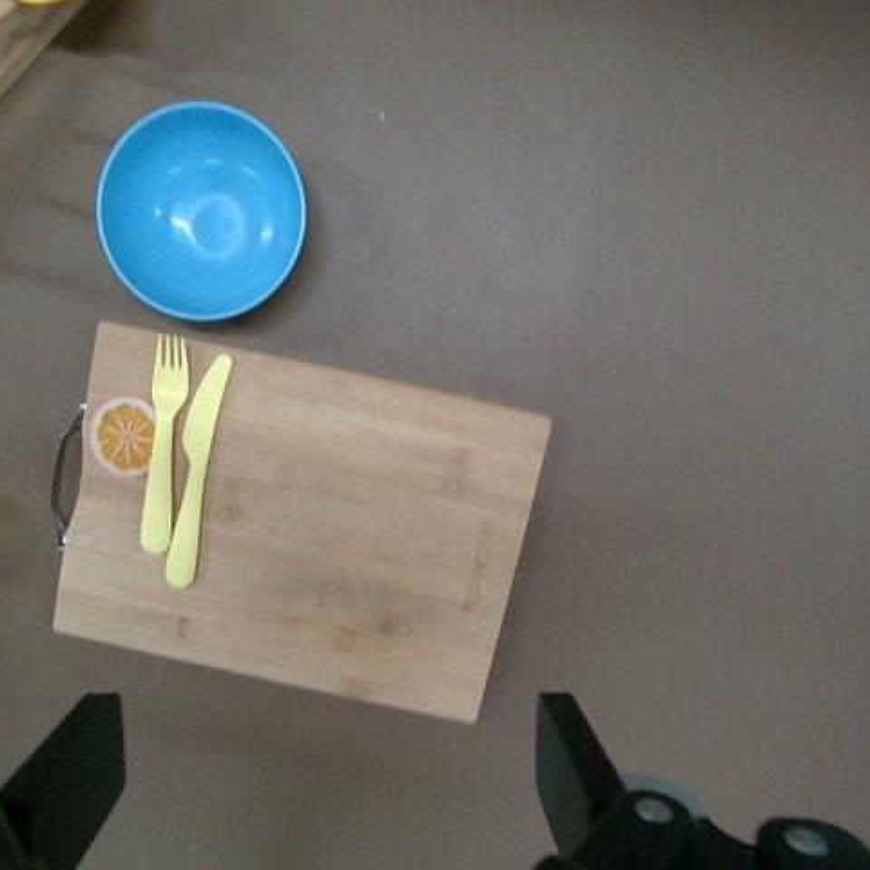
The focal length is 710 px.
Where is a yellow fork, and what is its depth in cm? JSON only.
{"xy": [171, 372], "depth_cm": 49.9}
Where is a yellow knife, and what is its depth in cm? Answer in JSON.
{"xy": [211, 394], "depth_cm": 50.3}
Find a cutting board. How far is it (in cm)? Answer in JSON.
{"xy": [367, 499], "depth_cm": 51.2}
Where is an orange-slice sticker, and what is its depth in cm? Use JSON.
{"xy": [125, 417], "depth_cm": 50.6}
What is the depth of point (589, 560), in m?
0.526
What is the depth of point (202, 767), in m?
0.553
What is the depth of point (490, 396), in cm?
51.2
